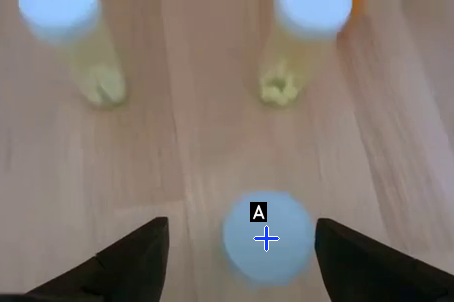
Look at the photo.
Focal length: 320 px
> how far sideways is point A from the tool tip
right: 0.5 cm
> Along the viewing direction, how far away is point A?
9.0 cm
